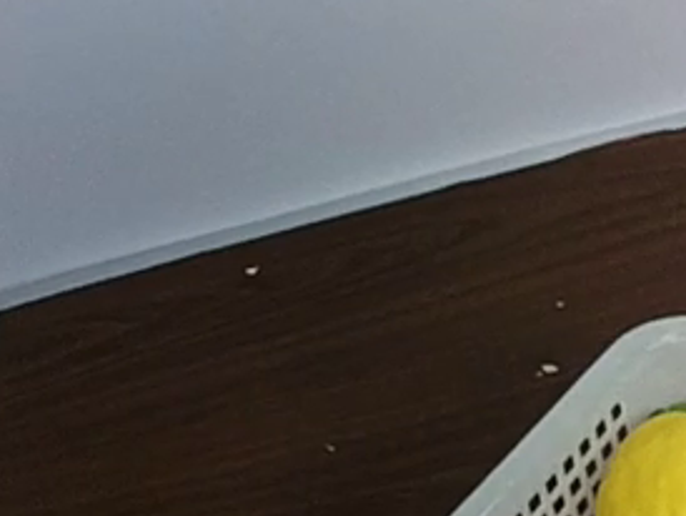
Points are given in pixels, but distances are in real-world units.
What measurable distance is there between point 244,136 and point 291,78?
0.05 metres

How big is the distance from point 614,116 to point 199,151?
30.4 centimetres

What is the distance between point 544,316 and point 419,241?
0.349ft

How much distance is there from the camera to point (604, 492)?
29.8 centimetres

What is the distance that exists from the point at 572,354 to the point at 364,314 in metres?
0.13

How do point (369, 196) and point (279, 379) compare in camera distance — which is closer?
point (279, 379)

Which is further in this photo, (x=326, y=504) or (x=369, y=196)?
(x=369, y=196)

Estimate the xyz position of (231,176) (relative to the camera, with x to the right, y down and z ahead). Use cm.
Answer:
(-7.9, -5.7, 59.4)

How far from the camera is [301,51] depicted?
21.19 inches

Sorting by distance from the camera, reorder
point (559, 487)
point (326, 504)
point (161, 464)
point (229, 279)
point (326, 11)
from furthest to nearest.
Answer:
point (229, 279) → point (326, 11) → point (161, 464) → point (326, 504) → point (559, 487)

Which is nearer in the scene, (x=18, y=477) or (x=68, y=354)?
(x=18, y=477)

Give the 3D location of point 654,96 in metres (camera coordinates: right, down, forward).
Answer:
(0.231, -0.122, 0.591)

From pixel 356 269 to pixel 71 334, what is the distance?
0.664 ft

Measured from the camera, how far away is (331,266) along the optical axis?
0.55 metres

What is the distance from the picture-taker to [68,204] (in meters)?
0.59

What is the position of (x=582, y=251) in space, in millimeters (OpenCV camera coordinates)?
(149, -4, 510)

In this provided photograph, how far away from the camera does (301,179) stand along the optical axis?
0.60 metres

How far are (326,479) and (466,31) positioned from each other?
301 mm

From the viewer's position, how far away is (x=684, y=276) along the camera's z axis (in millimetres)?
476

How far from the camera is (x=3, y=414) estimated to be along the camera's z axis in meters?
0.52

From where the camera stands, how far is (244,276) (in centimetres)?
56.3

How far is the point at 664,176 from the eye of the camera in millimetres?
541

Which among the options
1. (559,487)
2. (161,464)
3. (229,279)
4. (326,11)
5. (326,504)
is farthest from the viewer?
(229,279)
